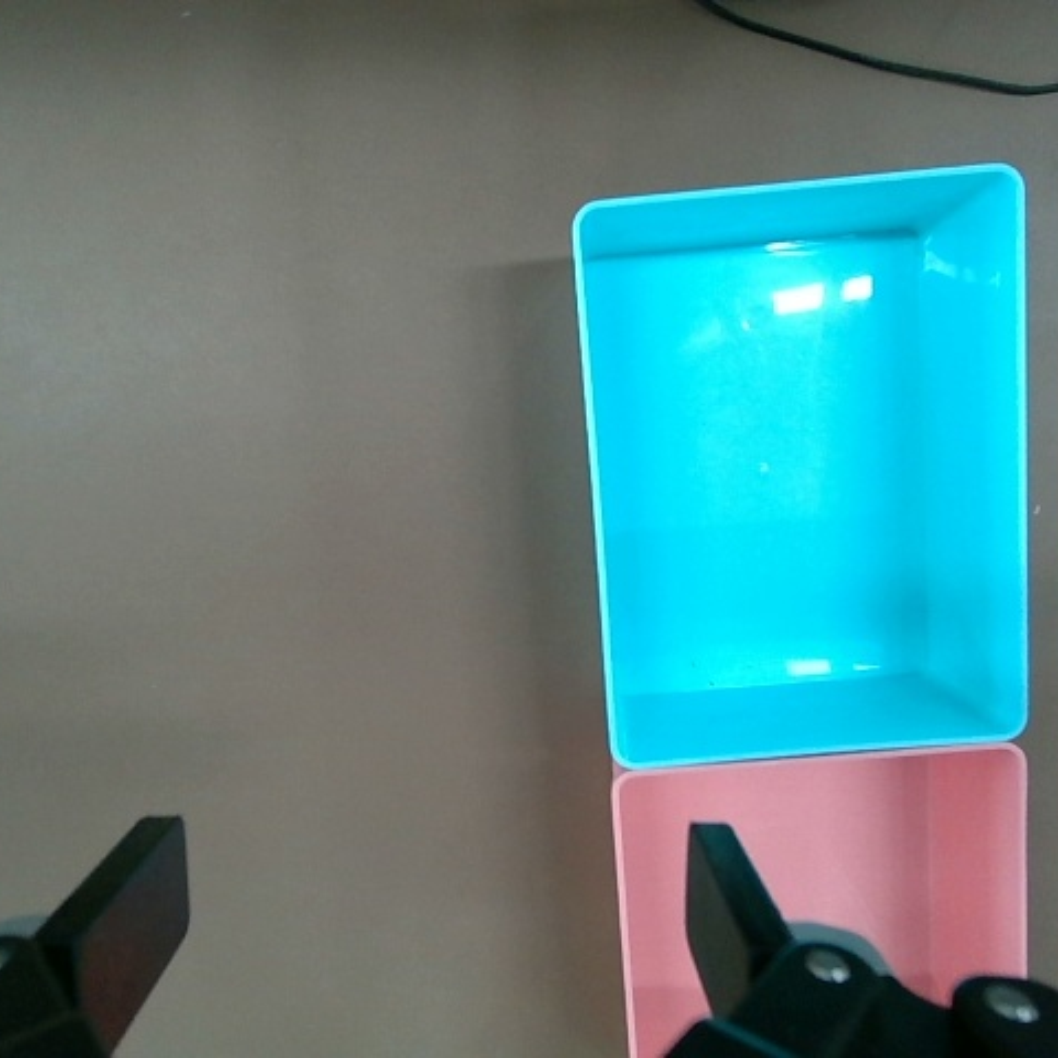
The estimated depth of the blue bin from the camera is 56 cm.
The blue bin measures 25 cm across.
